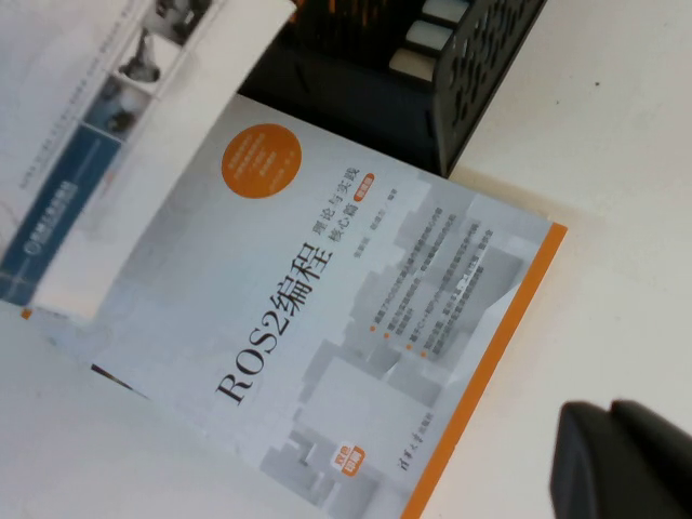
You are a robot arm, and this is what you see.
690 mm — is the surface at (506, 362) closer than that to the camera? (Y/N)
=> Y
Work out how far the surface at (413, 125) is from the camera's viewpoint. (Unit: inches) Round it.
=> 14 in
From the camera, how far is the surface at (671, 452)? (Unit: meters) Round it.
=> 0.09 m
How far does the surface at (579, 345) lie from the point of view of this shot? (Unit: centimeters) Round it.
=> 36 cm
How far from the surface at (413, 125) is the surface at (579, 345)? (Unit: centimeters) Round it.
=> 15 cm
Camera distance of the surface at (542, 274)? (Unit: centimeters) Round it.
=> 35 cm
